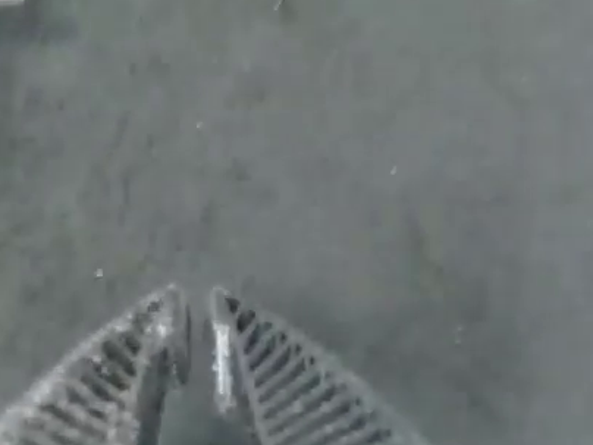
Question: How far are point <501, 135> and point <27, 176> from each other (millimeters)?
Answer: About 133 mm

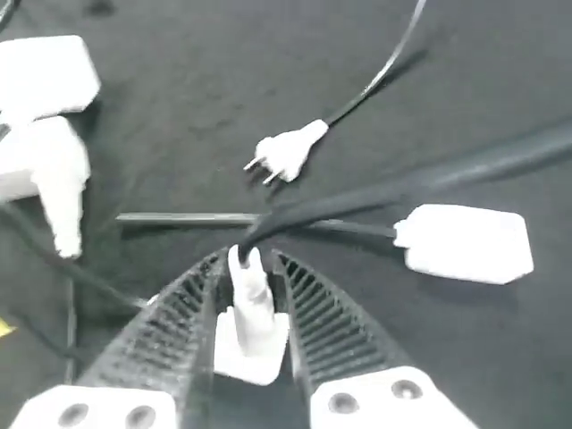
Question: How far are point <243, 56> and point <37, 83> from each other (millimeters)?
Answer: About 113 mm

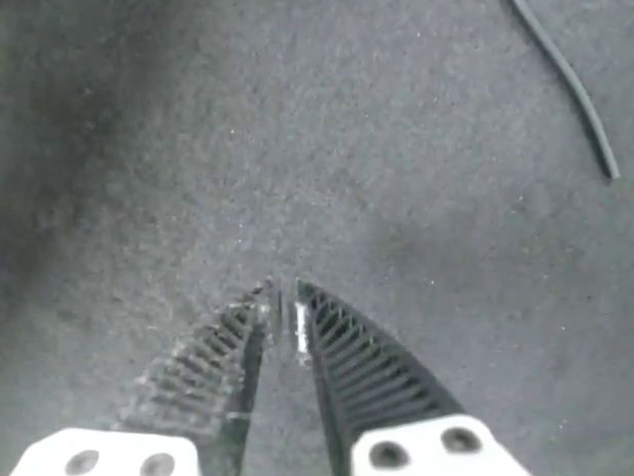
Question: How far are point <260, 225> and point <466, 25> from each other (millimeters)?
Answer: About 94 mm

